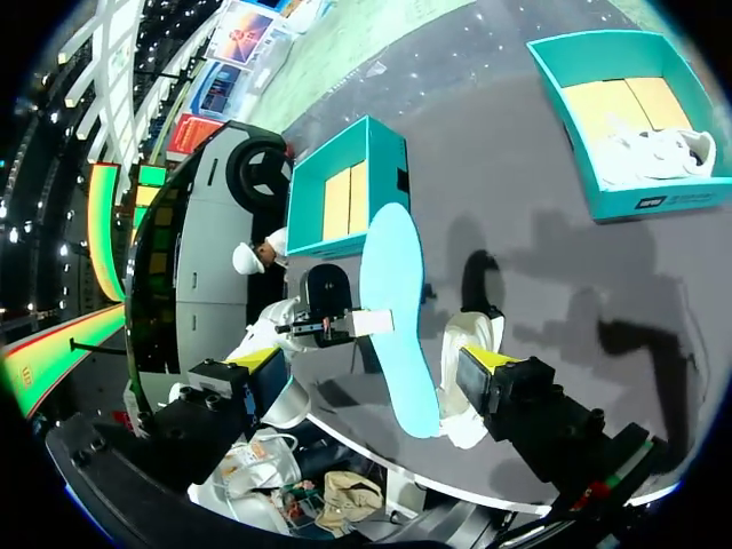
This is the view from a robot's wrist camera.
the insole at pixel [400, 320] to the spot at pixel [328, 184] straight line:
0.71 m
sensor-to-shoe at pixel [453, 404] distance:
0.33 m
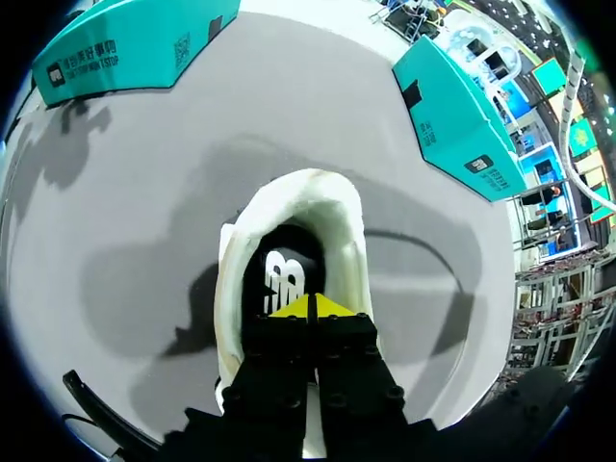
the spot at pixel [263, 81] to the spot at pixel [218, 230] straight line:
0.21 m
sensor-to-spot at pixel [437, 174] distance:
0.31 m
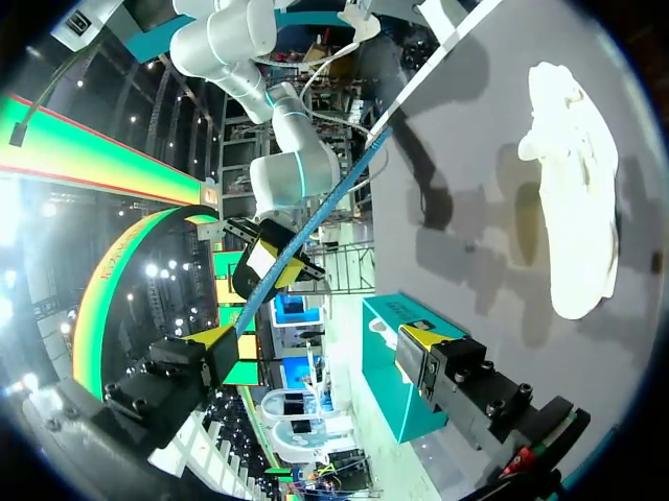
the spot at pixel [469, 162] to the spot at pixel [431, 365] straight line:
0.42 m
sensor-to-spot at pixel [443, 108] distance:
0.37 m
